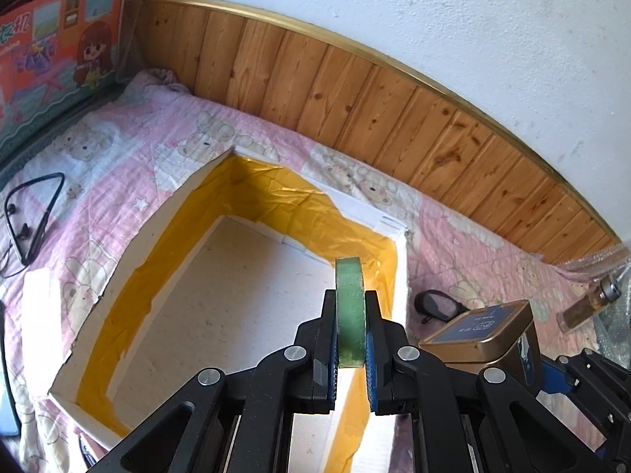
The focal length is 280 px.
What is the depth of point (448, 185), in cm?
59.8
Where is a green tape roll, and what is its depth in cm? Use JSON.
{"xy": [347, 268], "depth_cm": 11.1}
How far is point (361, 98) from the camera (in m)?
0.502
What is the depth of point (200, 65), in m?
0.479
